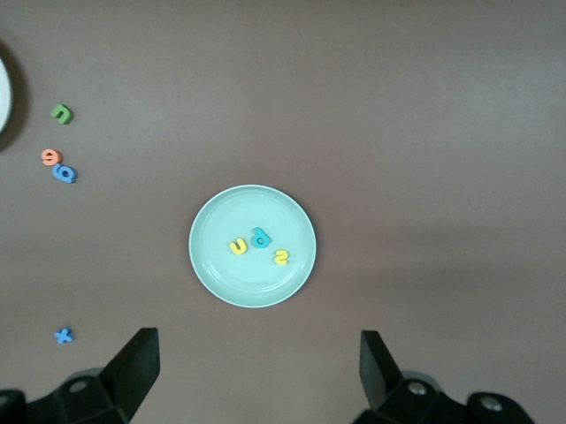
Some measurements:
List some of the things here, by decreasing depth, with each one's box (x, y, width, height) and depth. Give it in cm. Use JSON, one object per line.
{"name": "turquoise plate", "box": [188, 186, 128, 121], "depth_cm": 55.7}
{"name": "yellow letter", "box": [274, 250, 14, 15], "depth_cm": 55.2}
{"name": "yellow letter", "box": [229, 238, 18, 16], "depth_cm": 55.1}
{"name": "blue letter", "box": [253, 227, 19, 21], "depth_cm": 54.8}
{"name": "blue letter", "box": [52, 163, 26, 21], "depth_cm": 54.5}
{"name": "orange letter", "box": [42, 148, 21, 18], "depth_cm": 53.7}

